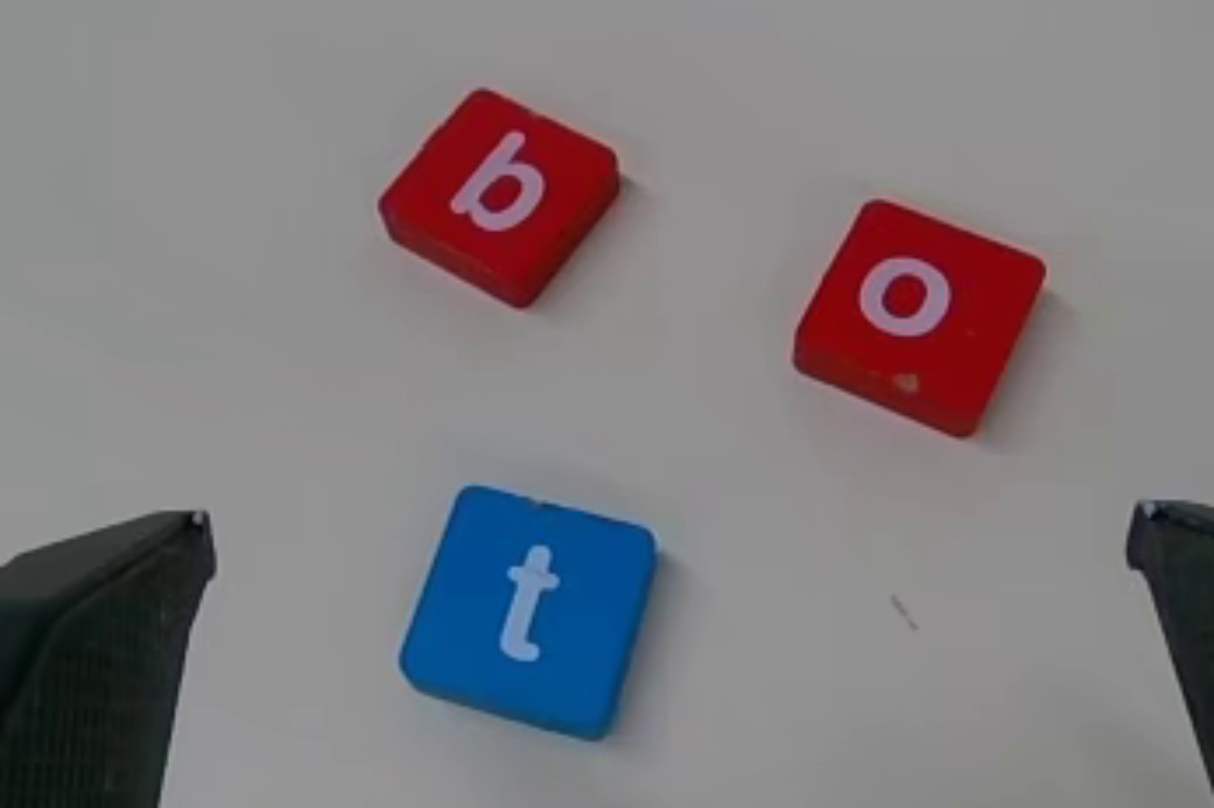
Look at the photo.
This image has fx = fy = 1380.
> For a 0.07 metres opening, is the blue tile seen at column 533, row 599 narrow enough?
Options: No | Yes
Yes
> To pick up the red block seen at column 914, row 320, how wide is it across?
Options: 0.047 metres | 0.029 metres | 0.077 metres
0.029 metres
